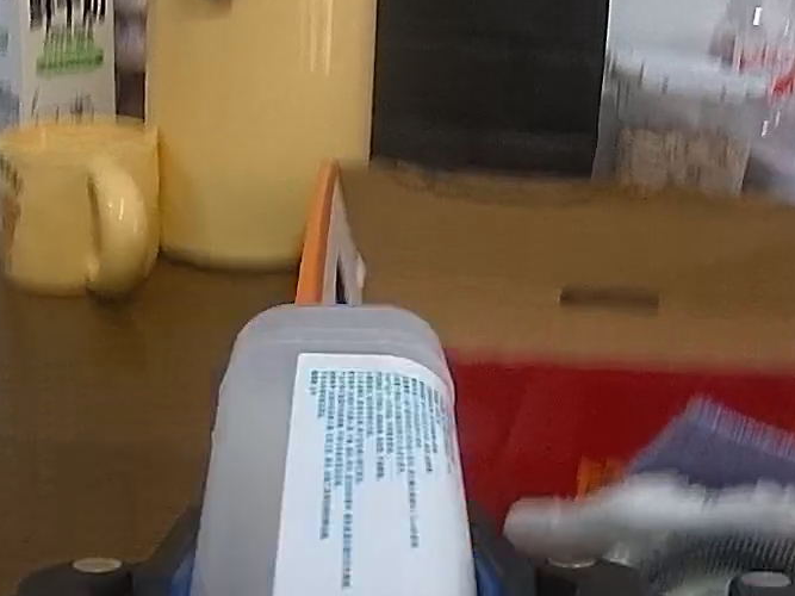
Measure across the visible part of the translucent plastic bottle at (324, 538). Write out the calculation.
True size: about 3.4 cm
Opposite edges: (199, 538), (469, 538)
Size in pixels = 469 - 199 = 270 px
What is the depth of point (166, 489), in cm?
30.8
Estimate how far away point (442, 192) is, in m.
0.47
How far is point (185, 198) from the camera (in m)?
0.51
